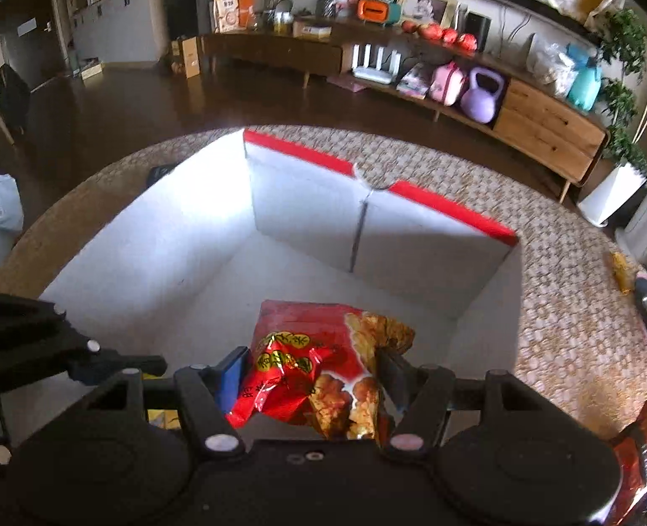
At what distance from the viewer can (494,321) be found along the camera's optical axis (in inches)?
6.58

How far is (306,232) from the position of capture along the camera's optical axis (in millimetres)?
268

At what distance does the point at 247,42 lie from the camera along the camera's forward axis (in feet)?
5.134

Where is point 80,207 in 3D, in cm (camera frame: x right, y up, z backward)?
(-31.6, 7.7, -31.8)

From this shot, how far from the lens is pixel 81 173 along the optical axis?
120.0 centimetres

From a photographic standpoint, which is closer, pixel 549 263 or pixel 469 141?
pixel 549 263

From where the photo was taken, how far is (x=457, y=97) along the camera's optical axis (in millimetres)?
1270

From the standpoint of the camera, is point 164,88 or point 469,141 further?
point 164,88

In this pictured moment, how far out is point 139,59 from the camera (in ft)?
7.151

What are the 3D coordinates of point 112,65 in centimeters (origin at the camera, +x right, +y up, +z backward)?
(-235.4, 228.9, -243.4)

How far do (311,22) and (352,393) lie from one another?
6.078ft

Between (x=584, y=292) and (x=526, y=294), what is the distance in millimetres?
103

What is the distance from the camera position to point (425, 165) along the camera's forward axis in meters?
0.393

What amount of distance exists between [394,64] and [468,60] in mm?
408

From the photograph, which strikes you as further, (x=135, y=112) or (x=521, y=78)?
(x=135, y=112)

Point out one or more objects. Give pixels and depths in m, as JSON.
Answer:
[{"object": "red snack bag", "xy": [306, 351], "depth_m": 0.114}]

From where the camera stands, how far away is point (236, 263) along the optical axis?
0.874ft

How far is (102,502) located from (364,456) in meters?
0.050
